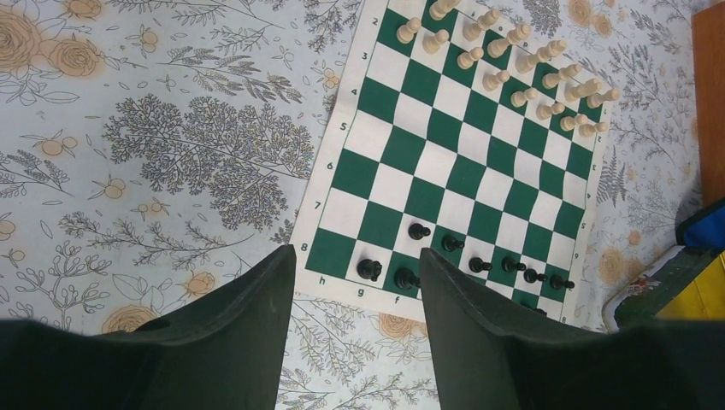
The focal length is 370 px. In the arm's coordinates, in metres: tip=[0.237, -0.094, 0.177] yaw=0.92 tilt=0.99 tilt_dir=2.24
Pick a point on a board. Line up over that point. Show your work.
Board: pixel (446, 160)
Spot straight below the gripper: (290, 243)
Offset right in the picture ≈ 0.151 m
Offset up in the picture ≈ 0.082 m
Picture right, in the arm's axes = (cos(yaw), sin(yaw)) = (cos(0.92), sin(0.92)) = (0.606, 0.796)
Picture up, in the arm's axes = (-sin(yaw), cos(yaw)) = (-0.796, 0.606)
Move = offset right × picture right + offset up × picture up = 0.151 × (0.606, 0.796) + 0.082 × (-0.796, 0.606) = (0.026, 0.170) m
New position = tip + move = (0.237, -0.094) + (0.026, 0.170) = (0.263, 0.076) m
Length of the move = √(0.026² + 0.170²) = 0.172 m
Lined up before the move (within 0.02 m)? 0.172 ≥ 0.02, so no
